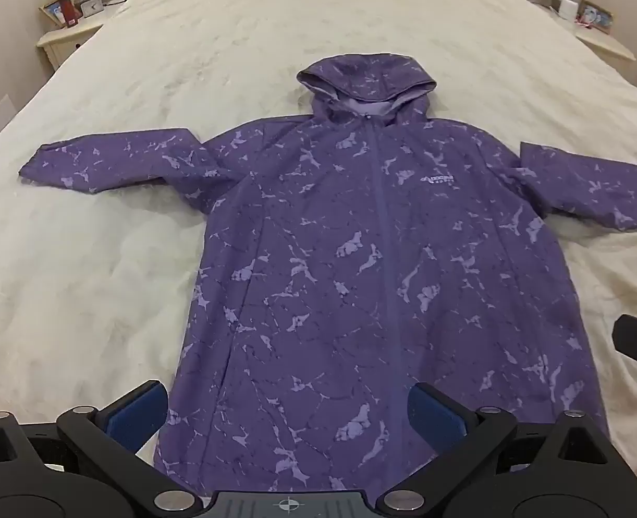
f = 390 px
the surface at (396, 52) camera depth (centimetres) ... 75
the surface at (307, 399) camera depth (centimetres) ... 32
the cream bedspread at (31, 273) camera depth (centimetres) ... 39
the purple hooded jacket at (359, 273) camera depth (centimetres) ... 41
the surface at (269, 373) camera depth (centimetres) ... 33
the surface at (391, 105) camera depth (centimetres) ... 61
